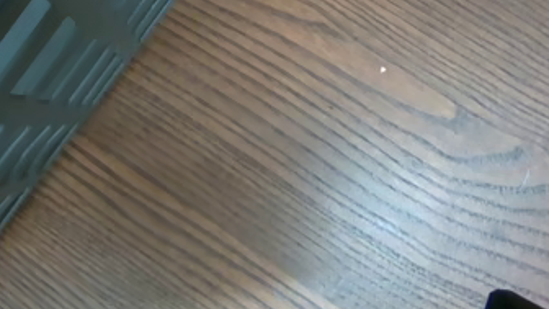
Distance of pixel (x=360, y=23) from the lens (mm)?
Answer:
287
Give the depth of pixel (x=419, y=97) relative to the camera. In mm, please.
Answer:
288
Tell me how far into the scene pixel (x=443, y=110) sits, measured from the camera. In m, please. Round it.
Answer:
0.29
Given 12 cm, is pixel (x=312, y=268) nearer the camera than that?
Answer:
no
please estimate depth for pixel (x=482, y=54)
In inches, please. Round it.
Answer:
11
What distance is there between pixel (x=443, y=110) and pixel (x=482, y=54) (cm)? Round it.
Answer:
4
